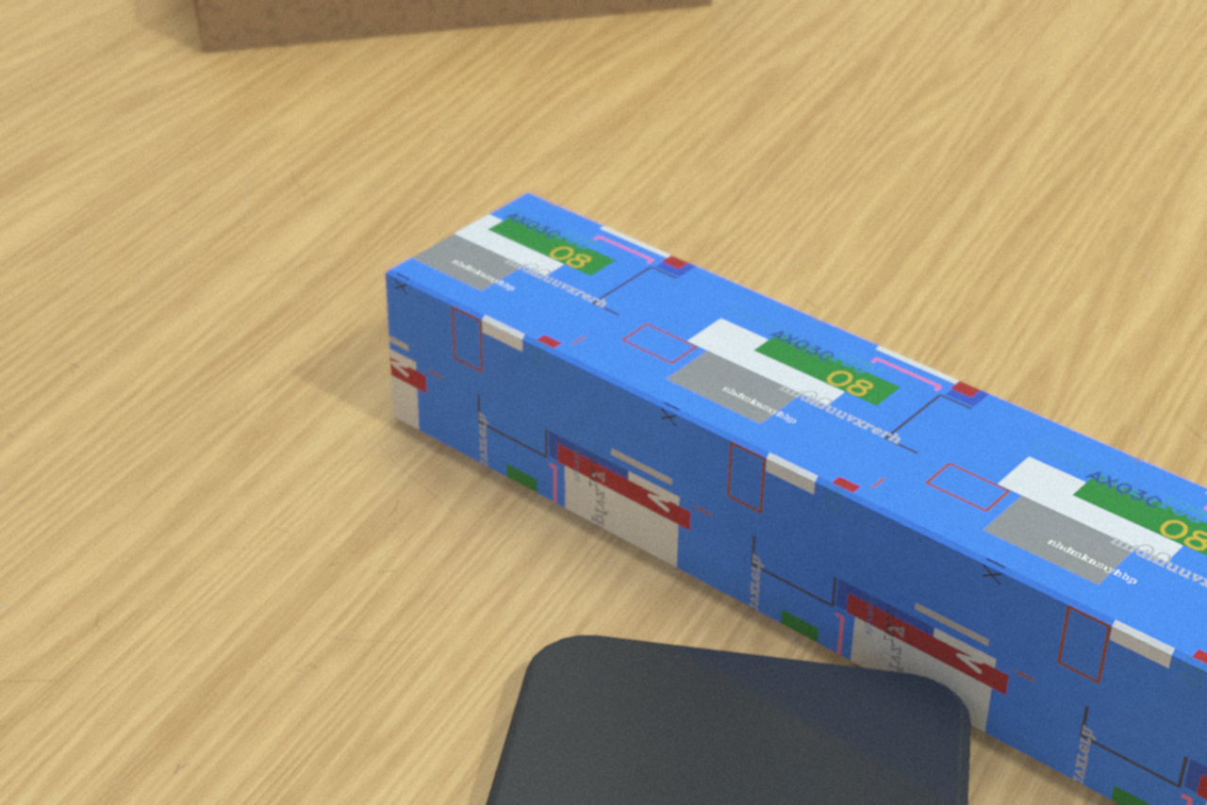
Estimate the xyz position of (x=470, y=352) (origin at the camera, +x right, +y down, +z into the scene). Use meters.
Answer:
(-0.026, -0.010, 0.406)

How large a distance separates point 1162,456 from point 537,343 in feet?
0.432

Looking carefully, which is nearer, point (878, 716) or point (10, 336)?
point (878, 716)

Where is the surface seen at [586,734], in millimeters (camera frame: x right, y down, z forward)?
(-3, 55, 346)

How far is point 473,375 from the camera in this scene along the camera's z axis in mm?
408

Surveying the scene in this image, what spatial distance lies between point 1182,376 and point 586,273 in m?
0.134

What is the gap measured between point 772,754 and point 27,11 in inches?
14.02

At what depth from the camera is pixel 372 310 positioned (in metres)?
0.467

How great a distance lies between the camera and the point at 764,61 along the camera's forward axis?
57.1 centimetres

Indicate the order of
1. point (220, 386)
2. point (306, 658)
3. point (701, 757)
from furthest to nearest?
1. point (220, 386)
2. point (306, 658)
3. point (701, 757)

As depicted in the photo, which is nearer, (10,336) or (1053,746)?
(1053,746)

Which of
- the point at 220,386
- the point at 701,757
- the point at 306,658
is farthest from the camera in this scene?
the point at 220,386

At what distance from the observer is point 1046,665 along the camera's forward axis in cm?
34.2

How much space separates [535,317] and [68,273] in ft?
0.446

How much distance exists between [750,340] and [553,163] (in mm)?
145

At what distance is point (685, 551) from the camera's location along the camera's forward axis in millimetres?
390

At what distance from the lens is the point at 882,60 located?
1.877 feet

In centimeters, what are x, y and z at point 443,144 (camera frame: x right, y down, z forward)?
(-4.0, -6.5, 53.0)

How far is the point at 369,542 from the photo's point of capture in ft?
1.312

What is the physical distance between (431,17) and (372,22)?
16mm

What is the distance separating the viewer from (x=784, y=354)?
389 mm

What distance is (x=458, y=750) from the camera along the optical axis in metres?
0.354
